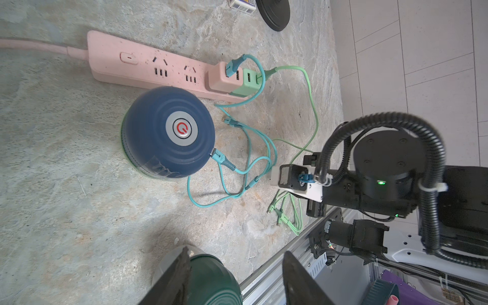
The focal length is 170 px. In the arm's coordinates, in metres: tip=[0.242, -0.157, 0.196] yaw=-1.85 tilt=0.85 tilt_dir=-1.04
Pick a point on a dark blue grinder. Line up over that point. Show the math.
Dark blue grinder: pixel (168, 132)
Where the gripper would land: (155, 210)
Error right in the image: about -0.020 m (measured in the arm's xy plane; from this camera angle, the point appears right of the landing spot)
Error up in the image: about 0.076 m
Image right, in the arm's axes = (cos(yaw), sin(yaw)) = (cos(-1.85), sin(-1.85)) = (-0.276, -0.961)
Image up, in the arm's axes = (-sin(yaw), cos(yaw)) = (0.961, -0.276)
Move = error right * image right + error up * image up = -0.020 * (-0.276, -0.961) + 0.076 * (0.961, -0.276) = (0.079, -0.002) m
Target = tip + move = (0.242, -0.157) + (0.079, -0.002) = (0.321, -0.159) m
Distance to move = sqrt(0.079^2 + (-0.002)^2) = 0.079 m
Lined up before the move (within 0.02 m)? 0.079 >= 0.02, so no
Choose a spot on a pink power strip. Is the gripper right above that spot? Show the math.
Pink power strip: pixel (147, 69)
Where the gripper would land: (155, 210)
Error right in the image: about -0.025 m
Error up in the image: about 0.170 m
Image right, in the arm's axes = (cos(yaw), sin(yaw)) = (cos(-1.85), sin(-1.85)) = (-0.276, -0.961)
Image up, in the arm's axes = (-sin(yaw), cos(yaw)) = (0.961, -0.276)
Move = error right * image right + error up * image up = -0.025 * (-0.276, -0.961) + 0.170 * (0.961, -0.276) = (0.170, -0.023) m
Target = tip + move = (0.242, -0.157) + (0.170, -0.023) = (0.412, -0.180) m
Distance to move = sqrt(0.170^2 + (-0.023)^2) = 0.172 m
Lined up (within 0.02 m)? 0.172 >= 0.02, so no
